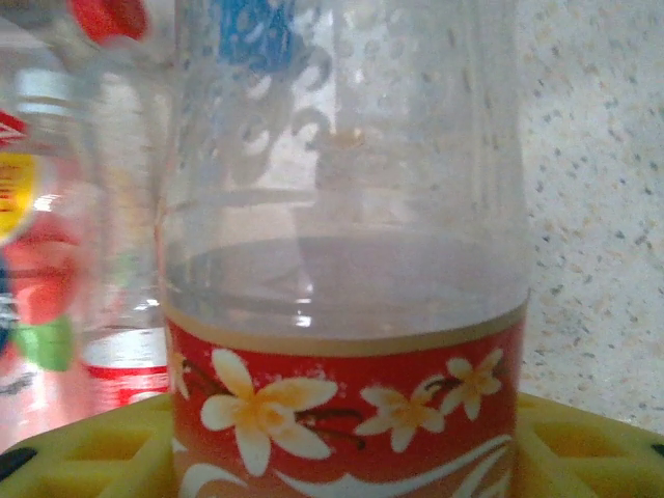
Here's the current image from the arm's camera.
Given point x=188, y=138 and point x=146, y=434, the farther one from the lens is point x=188, y=138.
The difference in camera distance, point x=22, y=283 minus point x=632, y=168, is 0.029 meters.
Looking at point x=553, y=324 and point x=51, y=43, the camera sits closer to point x=553, y=324.
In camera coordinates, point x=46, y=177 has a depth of 0.164 meters.
